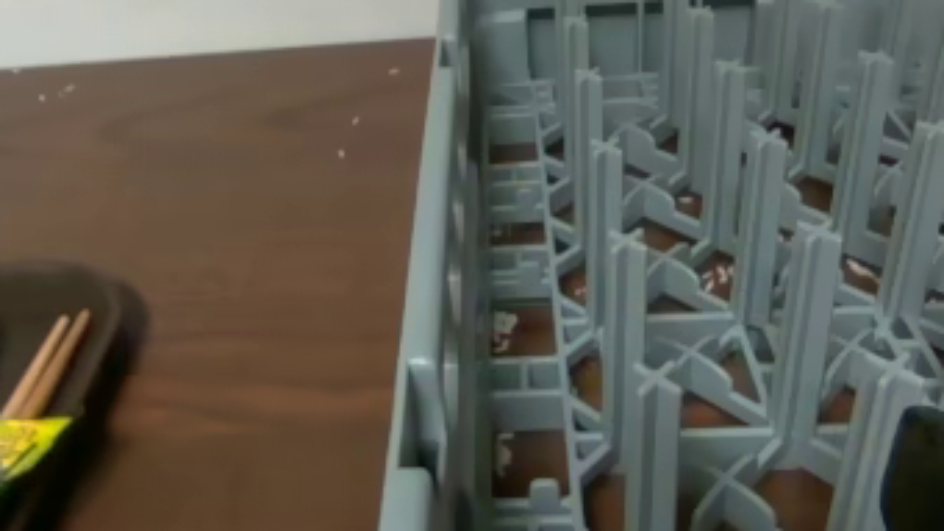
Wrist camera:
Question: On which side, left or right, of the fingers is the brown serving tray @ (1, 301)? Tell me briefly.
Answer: The answer is left.

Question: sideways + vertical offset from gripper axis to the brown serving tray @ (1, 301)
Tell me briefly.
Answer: The gripper should go 7.5 inches left and 5.9 inches down.

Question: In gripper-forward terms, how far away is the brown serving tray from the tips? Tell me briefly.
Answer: 10.3 inches ahead.

